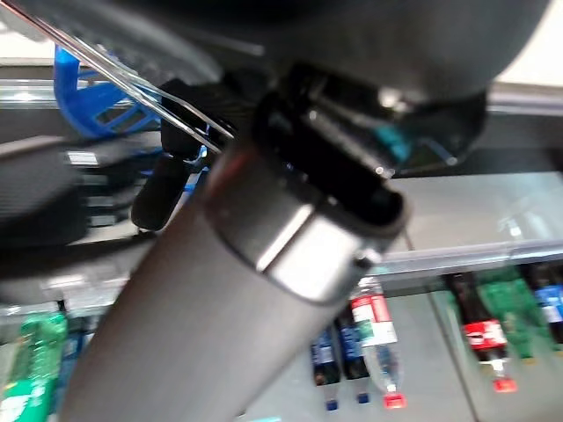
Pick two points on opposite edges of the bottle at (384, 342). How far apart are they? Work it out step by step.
Real size ≈ 6.2 cm
Endpoints: (362, 348), (397, 339)
Size in pixels = √((397 - 362)² + (348 - 339)²) = 36 px
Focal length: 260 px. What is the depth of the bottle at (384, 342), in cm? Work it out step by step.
Distance from the camera = focal length × real size / size in pixels = 260 × 6.2 / 36 = 44.8 cm
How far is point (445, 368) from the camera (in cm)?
68.6
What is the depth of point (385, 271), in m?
0.495
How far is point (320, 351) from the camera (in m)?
0.622
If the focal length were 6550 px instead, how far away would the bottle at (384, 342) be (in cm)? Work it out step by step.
Distance from the camera = focal length × real size / size in pixels = 6550 × 6.2 / 36 = 1128.1 cm
